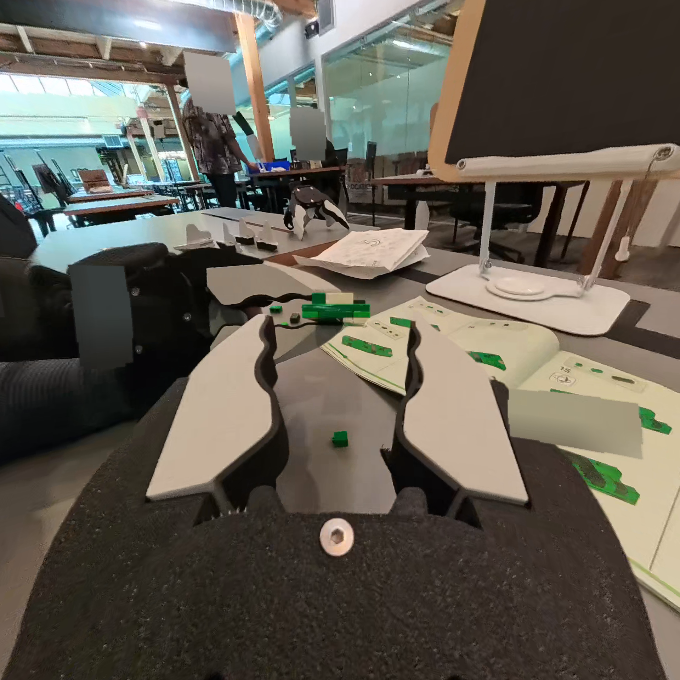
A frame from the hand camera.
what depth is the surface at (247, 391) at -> 8.4 centimetres.
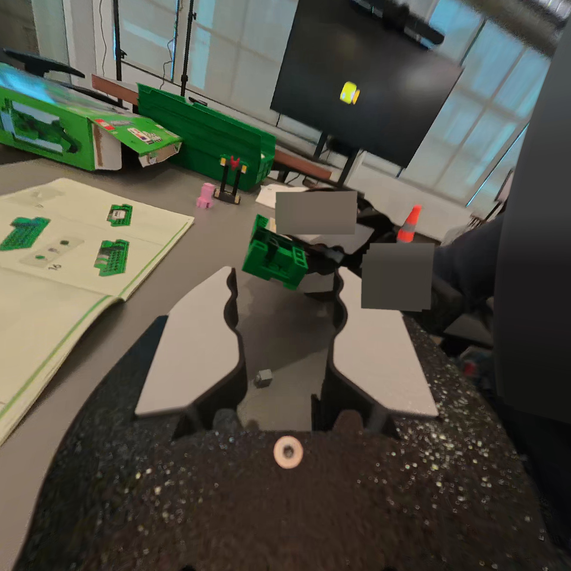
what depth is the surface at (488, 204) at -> 431.6 centimetres.
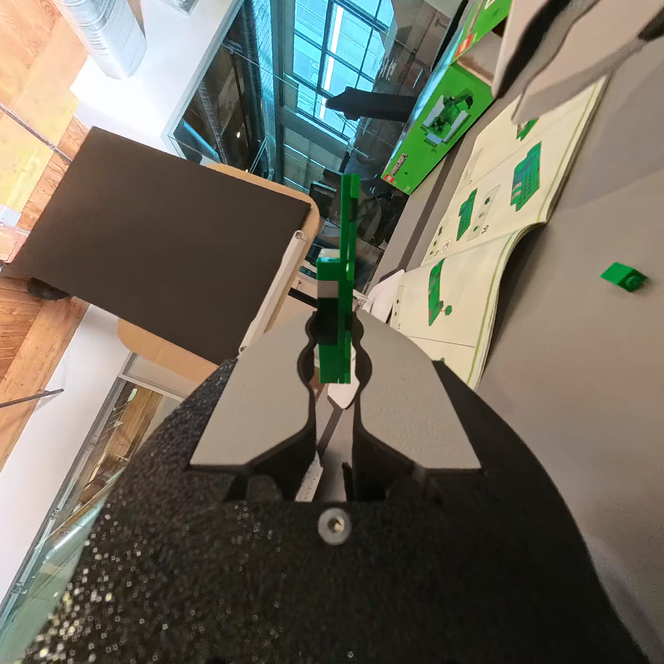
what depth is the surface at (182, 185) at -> 47.1 centimetres.
